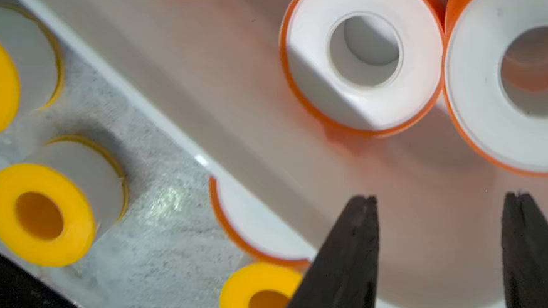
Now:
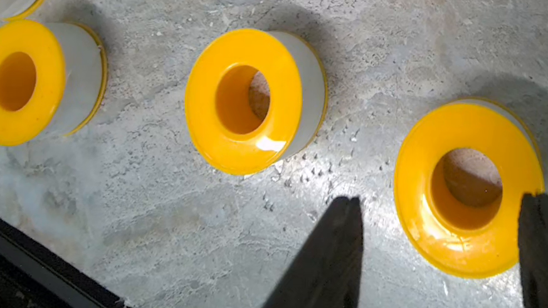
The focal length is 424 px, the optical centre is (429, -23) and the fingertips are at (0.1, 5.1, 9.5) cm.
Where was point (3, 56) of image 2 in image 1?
[20, 192]
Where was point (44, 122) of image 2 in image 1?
[79, 254]
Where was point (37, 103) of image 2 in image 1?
[69, 239]
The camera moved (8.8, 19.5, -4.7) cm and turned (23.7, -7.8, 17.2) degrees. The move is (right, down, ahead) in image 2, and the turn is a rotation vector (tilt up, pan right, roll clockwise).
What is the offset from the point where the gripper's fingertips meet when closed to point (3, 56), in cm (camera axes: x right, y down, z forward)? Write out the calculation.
In image 1: (20, 192)
Lens distortion: small
Corrected for the turn = (20, 192) rotated by (-23.7, 7.8, -17.2) degrees = (101, 599)
Shift in y = 599 - 56 = 543 px
Pixels from centre = 599 - (-23) = 622 px
Depth = (focal length * move down - pixels from centre * move ahead) / shift = (424 * 19.5 - 622 * (-4.7)) / 543 = (8268 - (-2923.4)) / 543 = 11191.4 / 543 = 20.6 cm
Right of the camera: about -20.8 cm
Down from the camera: about 3.6 cm
From the fingertips = (right, down, depth) - fingertips = (-20.8, 3.6, 20.6) - (0.1, 5.1, 9.5) = (-20.9, -1.5, 11.1) cm
Would the fingertips close on that exact spot? no
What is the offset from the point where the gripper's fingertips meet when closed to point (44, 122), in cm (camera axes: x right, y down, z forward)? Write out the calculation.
In image 1: (79, 254)
Lens distortion: small
Corrected for the turn = (79, 254) rotated by (-23.7, 7.8, -17.2) degrees = (171, 713)
Shift in y = 713 - 122 = 591 px
Pixels from centre = 713 - (-23) = 736 px
Depth = (focal length * move down - pixels from centre * move ahead) / shift = (424 * 19.5 - 736 * (-4.7)) / 591 = (8268 - (-3459.2)) / 591 = 11727.2 / 591 = 19.8 cm
Right of the camera: about -18.1 cm
Down from the camera: about 6.3 cm
From the fingertips = (right, down, depth) - fingertips = (-18.1, 6.3, 19.8) - (0.1, 5.1, 9.5) = (-18.2, 1.2, 10.3) cm
Would the fingertips close on that exact spot? no
